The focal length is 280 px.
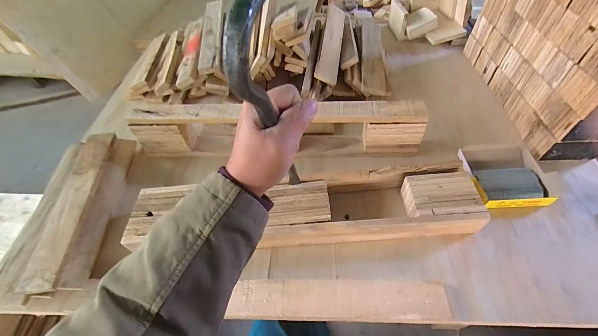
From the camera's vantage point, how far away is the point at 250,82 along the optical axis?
0.17 metres

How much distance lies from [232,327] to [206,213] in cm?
97.8

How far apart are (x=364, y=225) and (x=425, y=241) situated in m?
0.13

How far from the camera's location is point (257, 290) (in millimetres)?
477

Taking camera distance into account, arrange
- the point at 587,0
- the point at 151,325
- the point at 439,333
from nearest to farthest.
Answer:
the point at 151,325 < the point at 587,0 < the point at 439,333

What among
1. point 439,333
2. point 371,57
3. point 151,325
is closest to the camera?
point 151,325

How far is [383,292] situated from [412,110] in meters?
0.35

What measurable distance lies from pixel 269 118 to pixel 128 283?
198 millimetres

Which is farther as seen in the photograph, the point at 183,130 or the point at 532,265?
the point at 183,130

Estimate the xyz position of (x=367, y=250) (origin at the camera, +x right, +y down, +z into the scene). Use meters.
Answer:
(0.127, 0.153, 0.516)

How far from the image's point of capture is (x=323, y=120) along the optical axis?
57.1 centimetres

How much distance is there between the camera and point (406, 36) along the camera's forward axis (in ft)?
3.02

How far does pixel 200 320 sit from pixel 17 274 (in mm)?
453

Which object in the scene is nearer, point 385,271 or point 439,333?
point 385,271

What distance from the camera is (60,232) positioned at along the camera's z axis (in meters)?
0.52

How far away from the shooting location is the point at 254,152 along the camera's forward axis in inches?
10.27

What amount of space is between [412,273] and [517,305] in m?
0.16

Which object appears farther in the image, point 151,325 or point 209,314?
point 209,314

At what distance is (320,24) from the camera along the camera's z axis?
34.53 inches

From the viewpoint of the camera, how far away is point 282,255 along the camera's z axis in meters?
0.53

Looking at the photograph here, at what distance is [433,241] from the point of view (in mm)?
514

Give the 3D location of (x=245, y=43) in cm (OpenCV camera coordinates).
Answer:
(-3.0, -6.9, 15.5)

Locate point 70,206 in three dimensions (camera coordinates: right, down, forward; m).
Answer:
(-0.453, 0.076, 0.552)
